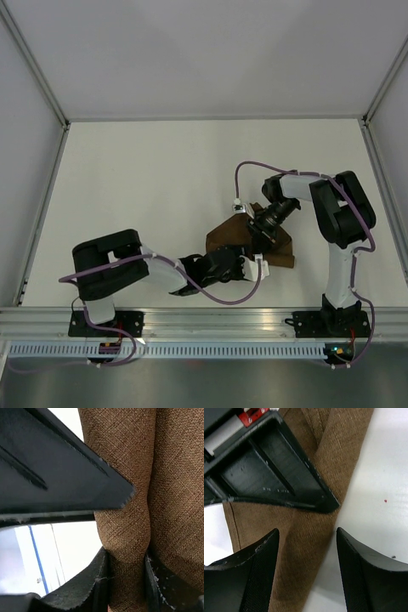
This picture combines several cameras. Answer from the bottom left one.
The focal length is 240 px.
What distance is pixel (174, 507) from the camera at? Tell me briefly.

In camera coordinates, pixel (174, 507) has a depth of 12.1 centimeters.

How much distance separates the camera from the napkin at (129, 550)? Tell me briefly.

From where the picture was taken, the napkin at (129, 550) is about 12.6 centimeters away.

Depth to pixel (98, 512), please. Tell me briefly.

The estimated depth of pixel (98, 512) from the camera is 13.0 centimeters.

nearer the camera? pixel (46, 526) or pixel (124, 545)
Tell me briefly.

Between pixel (46, 526) and pixel (124, 545), the one that comes first in depth is pixel (124, 545).

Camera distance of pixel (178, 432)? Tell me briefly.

From the lens, pixel (178, 432) is about 11.2 centimeters away.

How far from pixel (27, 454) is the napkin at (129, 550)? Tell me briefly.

The estimated distance from pixel (27, 454) to the napkin at (129, 550) is 6.7 centimeters.

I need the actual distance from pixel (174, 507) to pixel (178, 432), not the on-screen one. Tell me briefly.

Straight-line distance, pixel (174, 507) to pixel (178, 432): 3.6 centimeters.

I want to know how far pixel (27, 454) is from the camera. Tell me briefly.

In camera coordinates, pixel (27, 454) has a depth of 9.8 centimeters.

